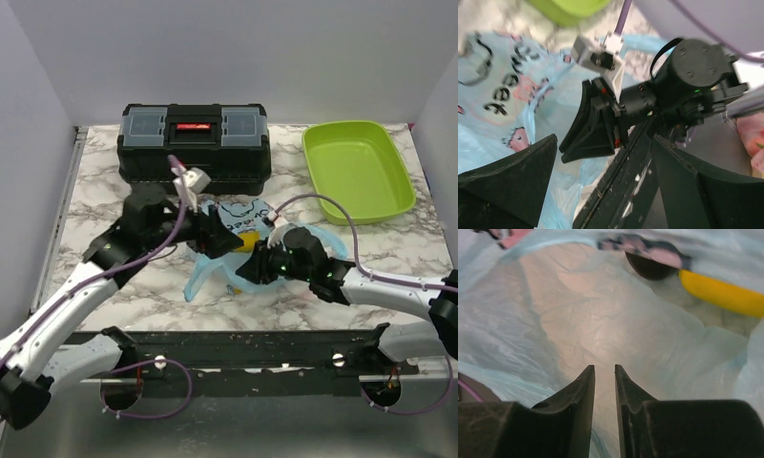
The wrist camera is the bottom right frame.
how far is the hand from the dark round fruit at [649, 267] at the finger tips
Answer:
approximately 6.0 inches
